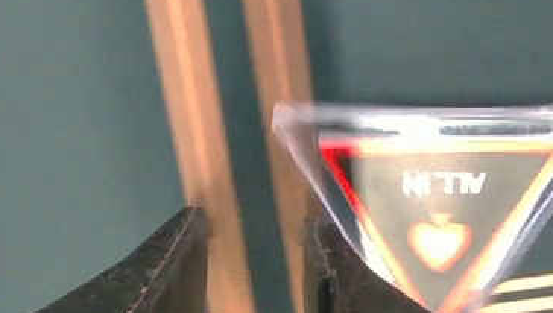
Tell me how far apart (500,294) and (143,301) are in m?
0.097

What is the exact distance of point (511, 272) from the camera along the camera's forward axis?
0.153m

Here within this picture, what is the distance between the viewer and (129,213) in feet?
0.498

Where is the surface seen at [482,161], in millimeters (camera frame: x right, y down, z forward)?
(46, 1, 146)

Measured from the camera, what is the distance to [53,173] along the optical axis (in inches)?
5.89

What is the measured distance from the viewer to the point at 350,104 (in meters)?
0.144

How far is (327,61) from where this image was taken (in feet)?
0.465

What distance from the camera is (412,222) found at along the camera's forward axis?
5.89 inches

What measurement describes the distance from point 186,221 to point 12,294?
0.055 metres

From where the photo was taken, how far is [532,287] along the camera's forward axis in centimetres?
15.5

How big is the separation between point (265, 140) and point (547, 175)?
2.54 inches

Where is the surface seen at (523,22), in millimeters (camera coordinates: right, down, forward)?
(53, -29, 139)

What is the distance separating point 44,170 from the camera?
0.490 ft

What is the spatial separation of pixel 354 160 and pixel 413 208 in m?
0.018

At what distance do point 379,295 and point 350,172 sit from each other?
0.057 m

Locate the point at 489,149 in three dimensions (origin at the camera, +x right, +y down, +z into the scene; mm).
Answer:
(48, -2, 145)

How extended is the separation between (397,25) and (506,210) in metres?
0.049

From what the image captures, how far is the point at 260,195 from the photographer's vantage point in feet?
0.492
